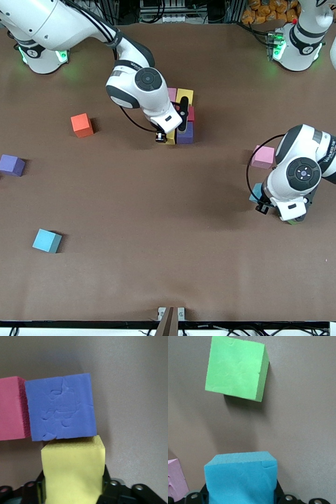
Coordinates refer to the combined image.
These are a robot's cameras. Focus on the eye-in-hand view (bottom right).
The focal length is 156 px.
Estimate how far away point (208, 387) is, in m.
0.177
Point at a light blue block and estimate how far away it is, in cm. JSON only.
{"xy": [240, 485], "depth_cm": 12.3}
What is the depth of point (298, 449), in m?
0.233
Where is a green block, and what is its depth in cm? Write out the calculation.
Location: (236, 367)
Endpoints: (231, 396), (242, 340)
Size in the image = sqrt((242 - 231)**2 + (396 - 340)**2) = 57 px
Physical size ~ 6.0 cm
Distance from the camera = focal length * physical size / size in the image = 156 * 6.0 / 57 = 16.4 cm
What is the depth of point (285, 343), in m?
0.214
